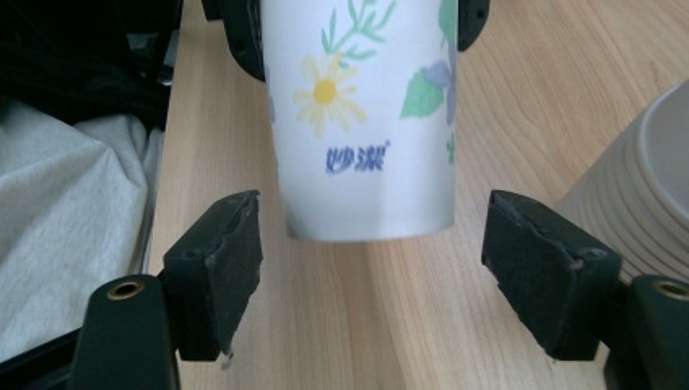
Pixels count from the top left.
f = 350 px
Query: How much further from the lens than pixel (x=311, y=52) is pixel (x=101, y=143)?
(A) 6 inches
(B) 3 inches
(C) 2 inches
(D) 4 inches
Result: A
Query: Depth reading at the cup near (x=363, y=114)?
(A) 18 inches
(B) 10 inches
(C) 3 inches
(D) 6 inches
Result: C
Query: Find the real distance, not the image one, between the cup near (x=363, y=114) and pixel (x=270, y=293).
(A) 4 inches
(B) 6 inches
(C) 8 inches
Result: B
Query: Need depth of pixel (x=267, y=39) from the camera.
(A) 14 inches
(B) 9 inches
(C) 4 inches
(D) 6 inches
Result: C
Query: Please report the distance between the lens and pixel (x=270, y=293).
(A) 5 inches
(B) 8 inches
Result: B
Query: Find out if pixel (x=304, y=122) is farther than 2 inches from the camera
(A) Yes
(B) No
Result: A
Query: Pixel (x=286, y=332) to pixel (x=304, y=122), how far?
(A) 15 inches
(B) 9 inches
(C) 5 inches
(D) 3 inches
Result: C
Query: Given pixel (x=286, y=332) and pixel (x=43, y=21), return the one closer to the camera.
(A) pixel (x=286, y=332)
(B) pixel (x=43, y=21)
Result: A
